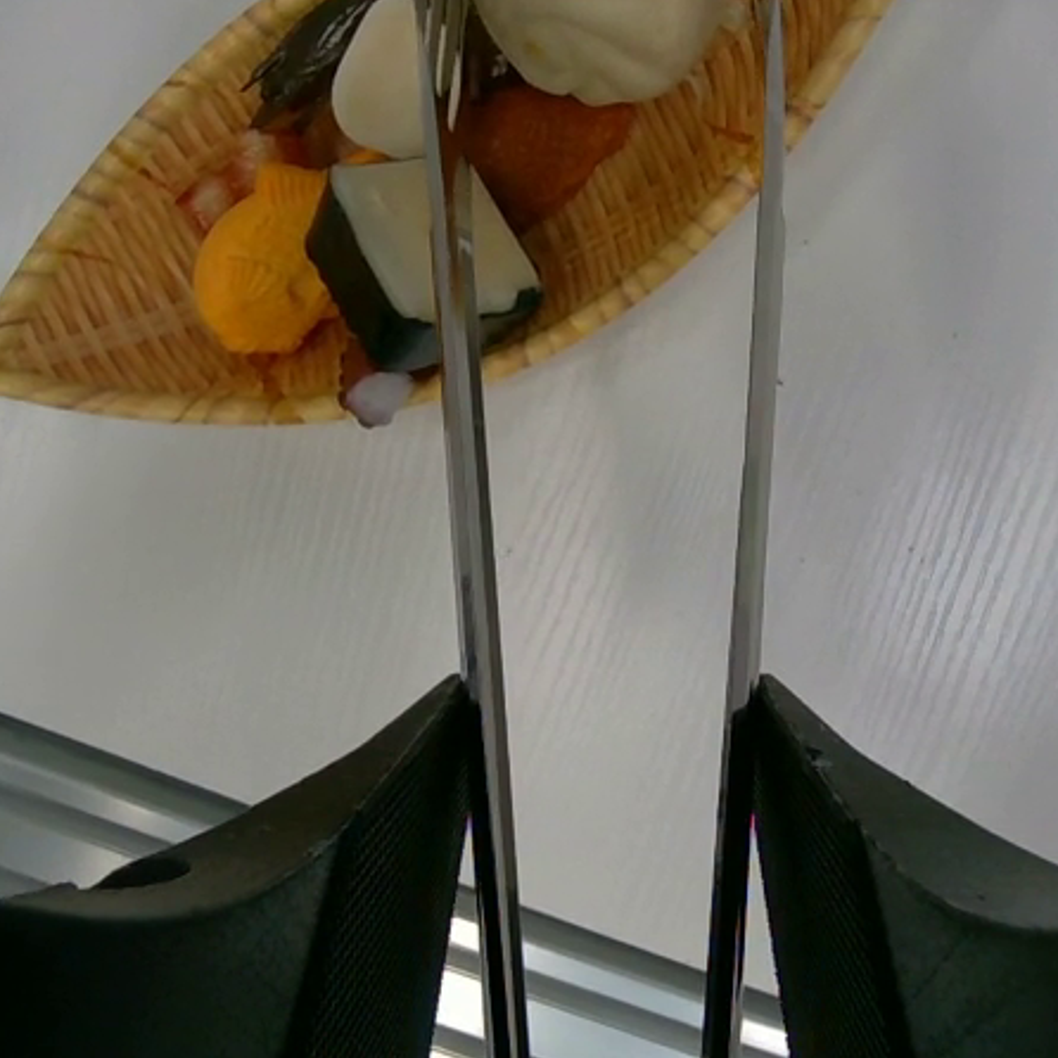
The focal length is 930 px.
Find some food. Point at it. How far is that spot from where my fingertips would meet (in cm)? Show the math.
Where the fingertips would meet: pixel (607, 687), depth ~ 14.9 cm
Food: pixel (259, 292), depth ~ 23.0 cm
Ahead = object depth - fingertip depth = 23.0 - 14.9 = 8.1 cm
Right of the fingertips ~ -8.9 cm
Down from the fingertips ~ -8.7 cm
Total distance = sqrt(ahead**2 + right**2 + down**2) = sqrt(8.1**2 + (-8.9)**2 + (-8.7)**2) = 14.8 cm
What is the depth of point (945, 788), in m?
0.269
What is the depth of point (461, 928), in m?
0.290
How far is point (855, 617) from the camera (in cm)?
26.3
